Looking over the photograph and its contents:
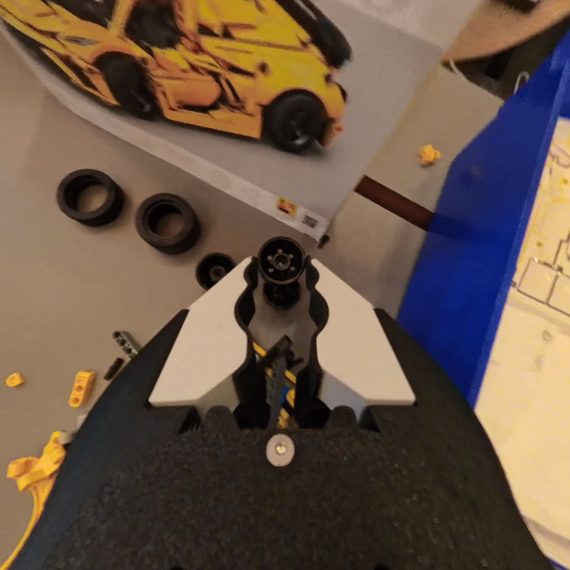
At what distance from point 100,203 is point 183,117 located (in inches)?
4.12

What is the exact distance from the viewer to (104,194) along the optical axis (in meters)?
0.198

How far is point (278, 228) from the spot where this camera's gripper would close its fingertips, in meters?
0.066

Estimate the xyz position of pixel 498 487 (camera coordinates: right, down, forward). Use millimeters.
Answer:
(42, 40, 47)

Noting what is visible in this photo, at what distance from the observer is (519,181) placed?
0.414ft

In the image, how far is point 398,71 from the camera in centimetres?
8.9

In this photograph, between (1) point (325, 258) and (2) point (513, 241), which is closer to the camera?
(2) point (513, 241)

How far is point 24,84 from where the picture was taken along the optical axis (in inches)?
8.11

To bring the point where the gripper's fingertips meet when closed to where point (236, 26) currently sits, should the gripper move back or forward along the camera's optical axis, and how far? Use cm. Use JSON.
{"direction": "back", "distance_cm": 5.4}

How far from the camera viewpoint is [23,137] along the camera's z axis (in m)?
0.199

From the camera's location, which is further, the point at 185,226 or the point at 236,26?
the point at 185,226

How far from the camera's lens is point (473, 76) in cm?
31.5

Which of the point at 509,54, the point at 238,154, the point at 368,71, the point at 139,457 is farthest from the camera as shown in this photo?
the point at 509,54

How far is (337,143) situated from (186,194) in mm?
137

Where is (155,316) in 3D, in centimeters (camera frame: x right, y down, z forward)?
(-10.2, 2.5, 18.8)

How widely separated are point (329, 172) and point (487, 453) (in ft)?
0.465

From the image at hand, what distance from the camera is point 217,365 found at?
72mm

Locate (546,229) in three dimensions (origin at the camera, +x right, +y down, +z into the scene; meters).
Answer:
(0.176, -0.037, 0.161)

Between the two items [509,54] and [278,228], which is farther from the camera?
[509,54]

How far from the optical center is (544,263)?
158mm

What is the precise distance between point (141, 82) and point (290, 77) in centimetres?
10.0

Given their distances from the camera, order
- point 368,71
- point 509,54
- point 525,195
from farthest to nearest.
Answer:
point 509,54, point 525,195, point 368,71

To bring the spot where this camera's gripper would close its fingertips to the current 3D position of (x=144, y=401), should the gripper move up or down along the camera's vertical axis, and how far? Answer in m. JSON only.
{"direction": "down", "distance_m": 0.046}

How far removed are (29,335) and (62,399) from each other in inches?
2.12

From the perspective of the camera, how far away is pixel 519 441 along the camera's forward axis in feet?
0.458

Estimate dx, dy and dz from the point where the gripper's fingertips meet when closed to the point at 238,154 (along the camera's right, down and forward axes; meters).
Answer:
(-0.031, -0.074, 0.012)

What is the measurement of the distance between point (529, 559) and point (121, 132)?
29.1cm
